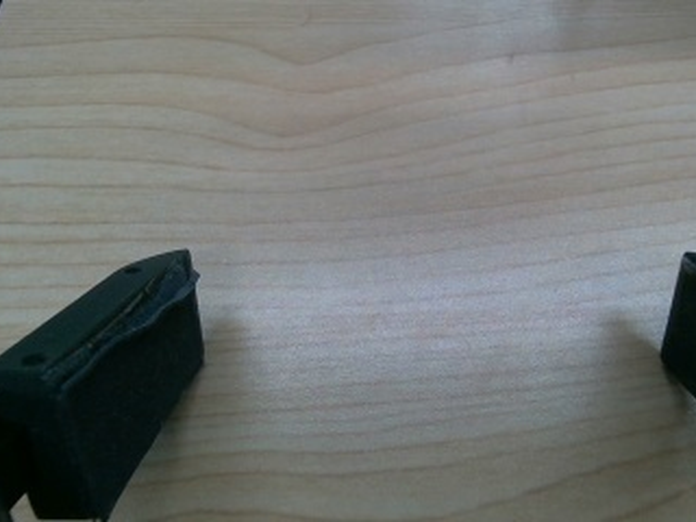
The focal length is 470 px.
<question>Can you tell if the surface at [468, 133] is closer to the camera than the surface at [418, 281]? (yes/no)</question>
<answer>No.</answer>
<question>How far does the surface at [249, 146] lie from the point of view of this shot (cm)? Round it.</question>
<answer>16</answer>
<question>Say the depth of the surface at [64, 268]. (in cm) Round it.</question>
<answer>15</answer>
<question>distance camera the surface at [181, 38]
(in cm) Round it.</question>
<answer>19</answer>
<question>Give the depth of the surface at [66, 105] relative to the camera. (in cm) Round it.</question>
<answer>18</answer>
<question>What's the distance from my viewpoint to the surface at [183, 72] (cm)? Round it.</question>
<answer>18</answer>
